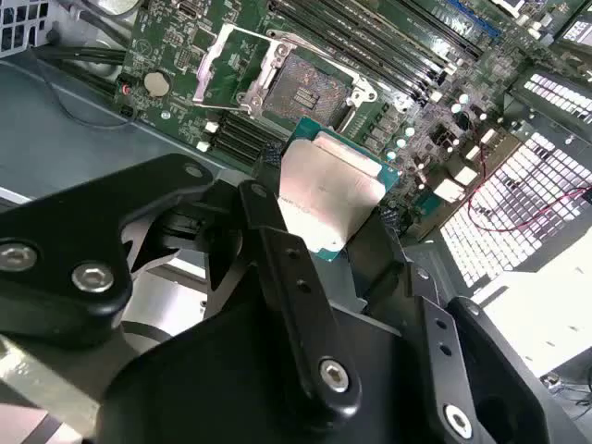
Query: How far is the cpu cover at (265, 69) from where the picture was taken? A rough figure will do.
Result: Roughly 29 cm.
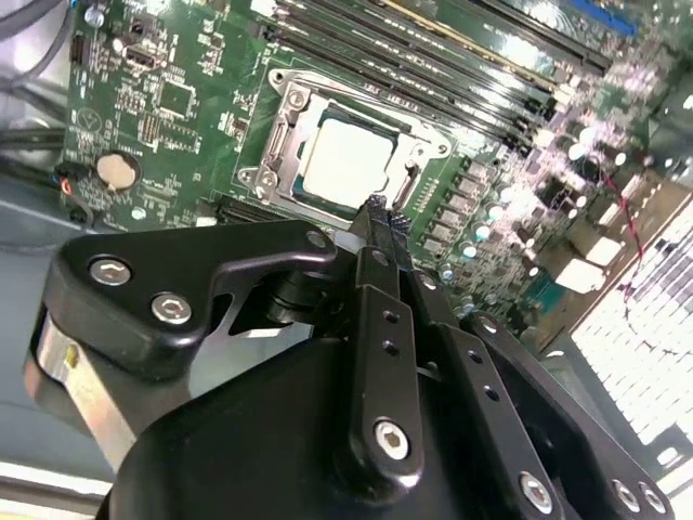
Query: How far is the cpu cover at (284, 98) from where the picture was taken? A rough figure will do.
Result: Roughly 21 cm.
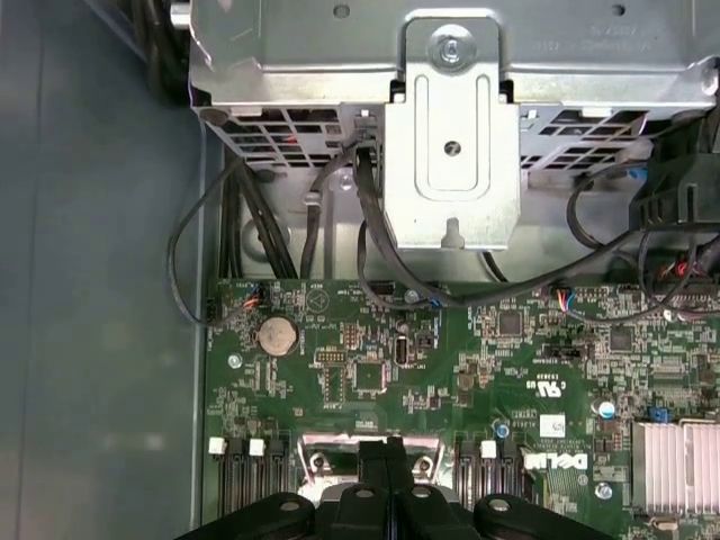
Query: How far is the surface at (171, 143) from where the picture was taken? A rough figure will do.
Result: Roughly 20 cm.
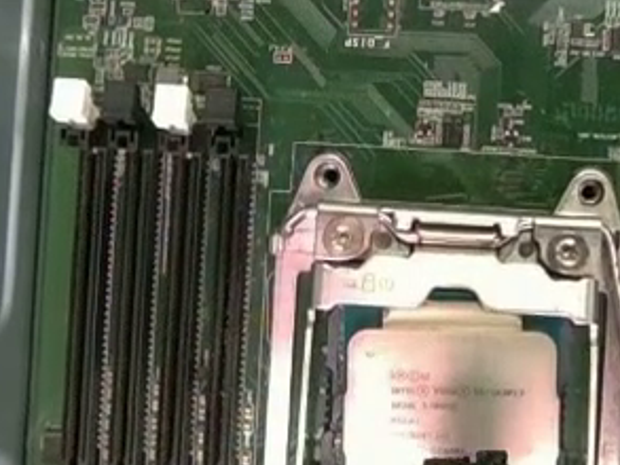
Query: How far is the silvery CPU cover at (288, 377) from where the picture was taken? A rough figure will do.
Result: Roughly 18 cm.
